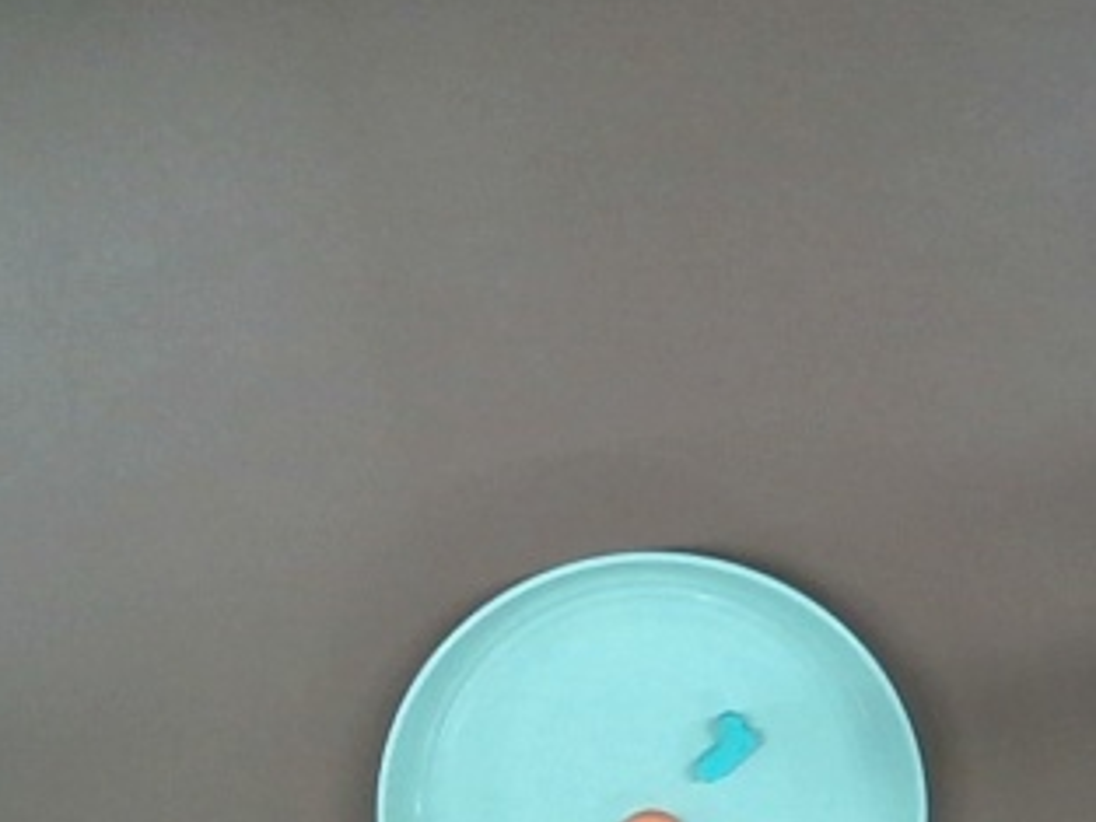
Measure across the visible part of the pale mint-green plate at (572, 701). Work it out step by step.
Actual size ≈ 19.8 cm
Edge pixels: (379, 813), (926, 813)
Apparent size = 926 − 379 = 547 px
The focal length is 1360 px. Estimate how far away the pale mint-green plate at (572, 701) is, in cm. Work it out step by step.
Distance = focal length × actual size / apparent size = 1360 × 19.8 / 547 = 49.2 cm
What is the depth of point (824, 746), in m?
0.501
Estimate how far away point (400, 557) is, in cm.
49.8
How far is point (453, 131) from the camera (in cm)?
47.4
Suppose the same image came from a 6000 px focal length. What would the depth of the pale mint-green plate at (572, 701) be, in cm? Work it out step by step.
Distance = focal length × actual size / apparent size = 6000 × 19.8 / 547 = 217.2 cm
